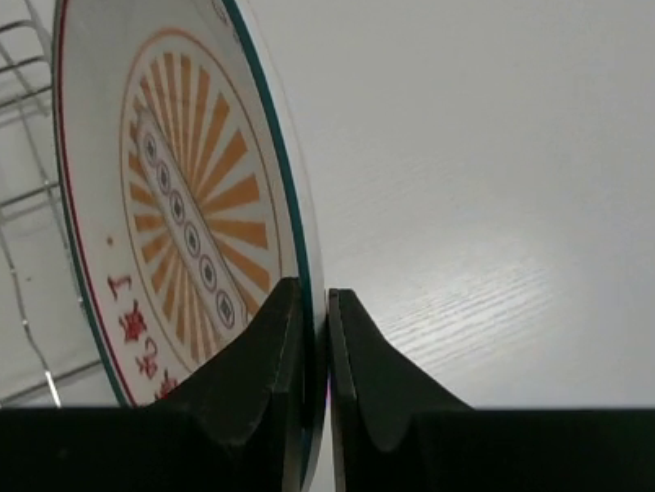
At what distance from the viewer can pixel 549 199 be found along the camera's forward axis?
0.413 meters

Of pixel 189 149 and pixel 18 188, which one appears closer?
pixel 189 149

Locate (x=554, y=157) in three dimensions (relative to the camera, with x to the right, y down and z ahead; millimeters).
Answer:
(150, -59, 420)

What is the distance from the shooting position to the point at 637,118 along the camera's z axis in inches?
16.88

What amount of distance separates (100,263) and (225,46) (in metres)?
0.126

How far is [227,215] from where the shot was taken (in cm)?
17.2

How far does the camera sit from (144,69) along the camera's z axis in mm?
187

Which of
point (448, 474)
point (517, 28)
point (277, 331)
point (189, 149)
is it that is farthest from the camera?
point (517, 28)

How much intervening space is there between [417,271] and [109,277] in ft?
0.683

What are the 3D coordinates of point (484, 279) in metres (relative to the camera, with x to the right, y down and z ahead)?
(0.097, 0.020, 0.399)

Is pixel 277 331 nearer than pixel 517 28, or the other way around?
pixel 277 331

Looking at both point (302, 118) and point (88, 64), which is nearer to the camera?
point (88, 64)

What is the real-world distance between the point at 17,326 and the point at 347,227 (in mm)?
207

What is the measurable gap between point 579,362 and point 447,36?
23.1cm

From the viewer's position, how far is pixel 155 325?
0.231 meters

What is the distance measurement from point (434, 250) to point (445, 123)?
0.287 ft

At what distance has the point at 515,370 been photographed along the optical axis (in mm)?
386

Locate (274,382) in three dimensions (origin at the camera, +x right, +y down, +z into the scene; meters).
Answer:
(-0.008, 0.019, 0.092)

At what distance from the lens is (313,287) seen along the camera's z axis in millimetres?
124

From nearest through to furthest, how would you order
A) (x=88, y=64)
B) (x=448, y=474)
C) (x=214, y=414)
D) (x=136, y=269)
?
(x=448, y=474), (x=214, y=414), (x=88, y=64), (x=136, y=269)

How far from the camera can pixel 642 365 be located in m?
0.389

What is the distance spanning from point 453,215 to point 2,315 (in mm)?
282

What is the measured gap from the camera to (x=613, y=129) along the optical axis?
426 millimetres
